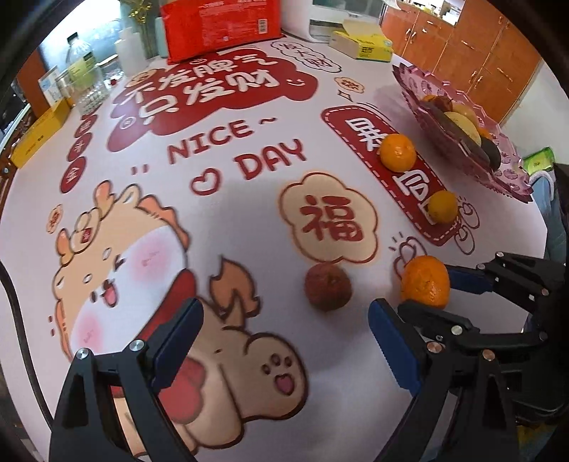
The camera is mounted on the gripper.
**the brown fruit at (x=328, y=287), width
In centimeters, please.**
3.0 cm

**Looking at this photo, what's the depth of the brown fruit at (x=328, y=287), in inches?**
5.0 in

